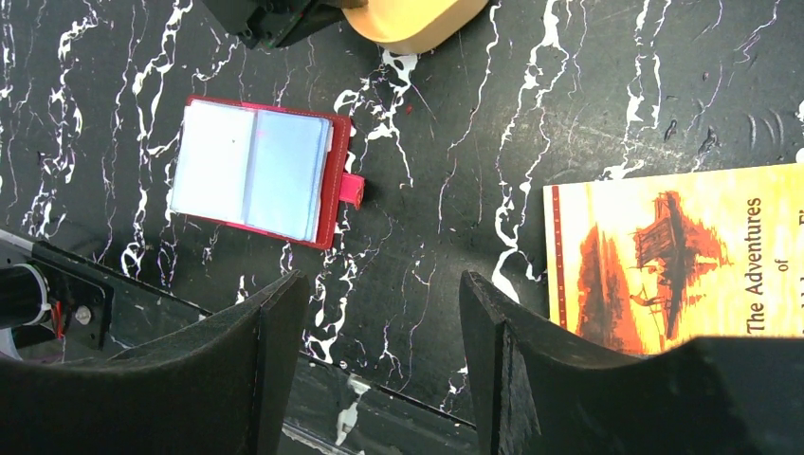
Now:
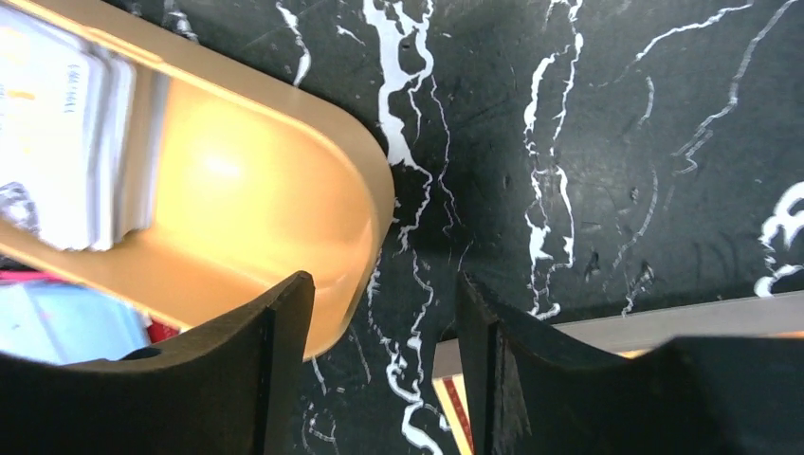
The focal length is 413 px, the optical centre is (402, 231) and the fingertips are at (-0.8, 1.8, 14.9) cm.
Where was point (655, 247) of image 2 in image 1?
[719, 118]
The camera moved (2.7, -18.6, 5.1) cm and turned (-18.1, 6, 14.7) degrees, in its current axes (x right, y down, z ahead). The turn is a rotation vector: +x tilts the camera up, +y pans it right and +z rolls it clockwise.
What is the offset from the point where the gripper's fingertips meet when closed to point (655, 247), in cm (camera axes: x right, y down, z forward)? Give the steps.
Same point in image 1: (719, 118)
Lens distortion: small
Without the rotation = (719, 118) rotated by (18.1, -6, -14.7) degrees = (645, -110)
Parallax in y = -110 − 247 = -357 px
Pixels from centre = -110 − 231 = -341 px
Depth = (focal length × move down − pixels from centre × move ahead) / parallax = (413 × (-18.6) − (-341) × 5.1) / (-357) = (-7681.8 − (-1739.1)) / (-357) = -5942.7 / (-357) = 16.6 cm
Right of the camera = (x − centre x) × depth / focal length = (655 − 402) × 16.6 / 413 = 10.2 cm
Down from the camera = (y − centre y) × depth / focal length = (247 − 231) × 16.6 / 413 = 0.6 cm
Offset = (right, down, depth) − fingertips = (10.2, 0.6, 16.6) − (-0.8, 1.8, 14.9) = (11.0, -1.2, 1.7) cm
Is that point where the fingertips would close? no
